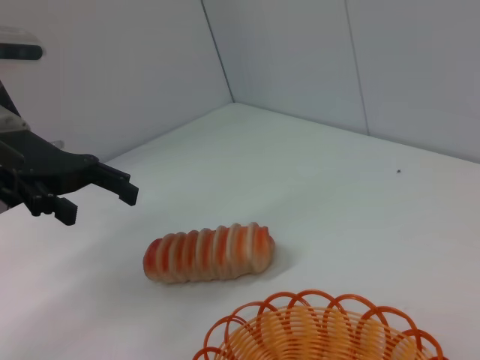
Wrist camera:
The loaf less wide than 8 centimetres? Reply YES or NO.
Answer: YES
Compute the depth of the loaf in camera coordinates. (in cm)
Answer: It's roughly 45.7 centimetres from the lens.
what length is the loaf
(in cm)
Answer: Looks like 14.3 centimetres.
